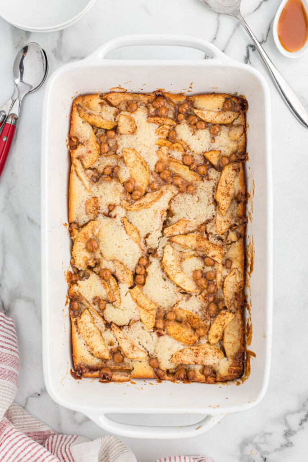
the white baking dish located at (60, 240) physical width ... 8.6 inches
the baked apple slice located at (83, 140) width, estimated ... 1.1 inches
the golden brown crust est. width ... 6.8 inches
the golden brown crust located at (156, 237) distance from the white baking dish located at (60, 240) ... 3.8 inches
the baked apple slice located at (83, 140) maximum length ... 2.5 inches
